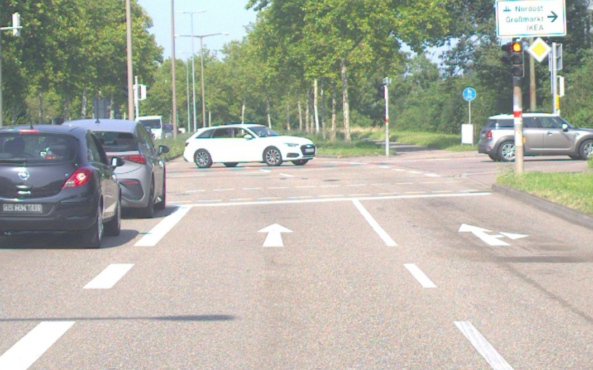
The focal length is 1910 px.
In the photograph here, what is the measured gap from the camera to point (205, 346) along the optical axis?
13225mm

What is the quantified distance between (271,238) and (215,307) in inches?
364

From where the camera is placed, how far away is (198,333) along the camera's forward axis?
552 inches

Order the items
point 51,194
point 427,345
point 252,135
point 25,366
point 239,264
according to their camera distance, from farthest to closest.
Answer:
point 252,135 > point 51,194 > point 239,264 > point 427,345 > point 25,366

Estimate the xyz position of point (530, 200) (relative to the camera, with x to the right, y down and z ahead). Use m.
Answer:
(4.29, 0.29, 34.94)

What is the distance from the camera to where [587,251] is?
75.0 ft

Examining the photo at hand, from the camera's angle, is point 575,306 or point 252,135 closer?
point 575,306

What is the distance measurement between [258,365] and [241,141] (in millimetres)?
51758

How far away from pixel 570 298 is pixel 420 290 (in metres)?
1.47

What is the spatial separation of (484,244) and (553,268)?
3.99 m

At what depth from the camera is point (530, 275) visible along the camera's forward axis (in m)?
19.3

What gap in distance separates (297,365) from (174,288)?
18.3ft

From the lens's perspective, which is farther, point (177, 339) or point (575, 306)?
point (575, 306)

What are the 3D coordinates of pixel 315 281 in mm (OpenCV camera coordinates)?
(182, 930, 18630)

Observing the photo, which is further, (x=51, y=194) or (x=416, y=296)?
(x=51, y=194)

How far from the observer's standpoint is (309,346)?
43.3 ft

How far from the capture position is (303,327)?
1436 cm

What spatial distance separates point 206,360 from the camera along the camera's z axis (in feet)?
41.1

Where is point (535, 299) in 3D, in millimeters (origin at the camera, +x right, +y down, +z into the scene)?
(2084, 997, 16660)

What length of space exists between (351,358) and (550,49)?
30910 mm

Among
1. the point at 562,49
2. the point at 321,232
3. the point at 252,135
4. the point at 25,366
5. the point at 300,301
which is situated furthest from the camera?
the point at 252,135

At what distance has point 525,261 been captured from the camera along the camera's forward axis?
20.9m

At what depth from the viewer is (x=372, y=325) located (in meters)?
14.6
